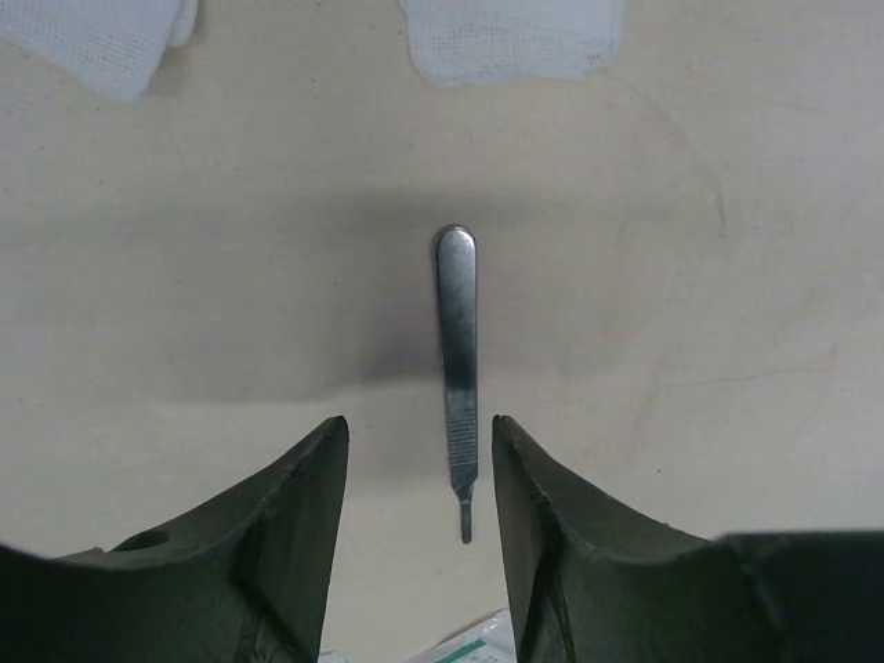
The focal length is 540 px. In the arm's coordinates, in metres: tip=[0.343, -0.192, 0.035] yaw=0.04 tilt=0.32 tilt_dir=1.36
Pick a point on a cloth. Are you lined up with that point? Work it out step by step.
Cloth: at (112, 42)
Where the gripper would land: (418, 386)
Error right in the picture: about -0.060 m
Error up in the picture: about 0.091 m
Picture right, in the arm's axes = (cos(yaw), sin(yaw)) = (cos(0.04), sin(0.04)) = (0.999, 0.040)
Picture up, in the arm's axes = (-sin(yaw), cos(yaw)) = (-0.040, 0.999)
Move = error right * picture right + error up * picture up = -0.060 * (0.999, 0.040) + 0.091 * (-0.040, 0.999) = (-0.064, 0.089) m
New position = tip + move = (0.343, -0.192) + (-0.064, 0.089) = (0.279, -0.103) m
Length of the move = sqrt((-0.064)^2 + 0.089^2) = 0.110 m
Lined up (within 0.02 m)? 0.110 >= 0.02, so no
